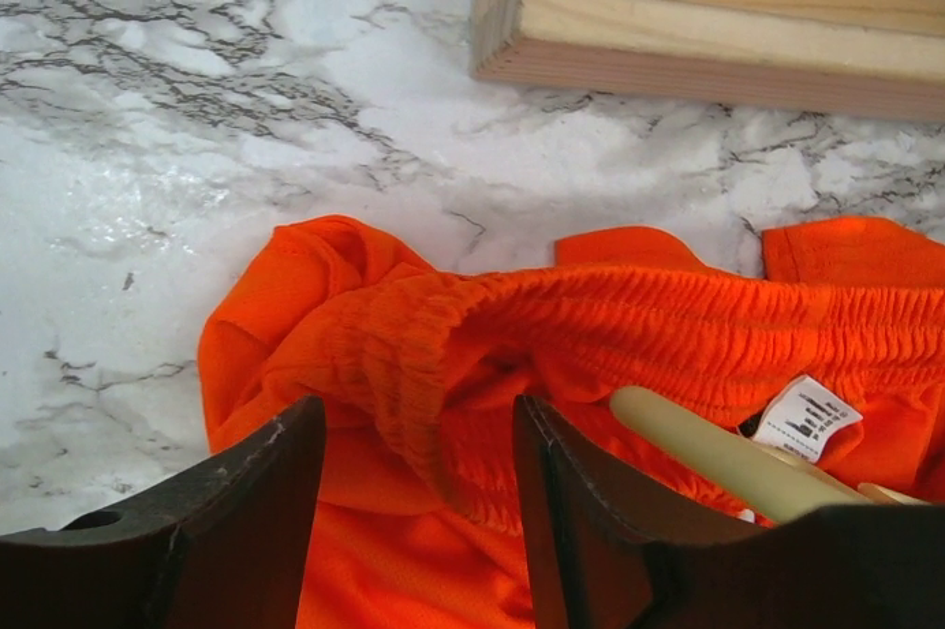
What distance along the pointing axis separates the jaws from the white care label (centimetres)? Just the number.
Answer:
2.8
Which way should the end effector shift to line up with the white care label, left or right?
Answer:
right
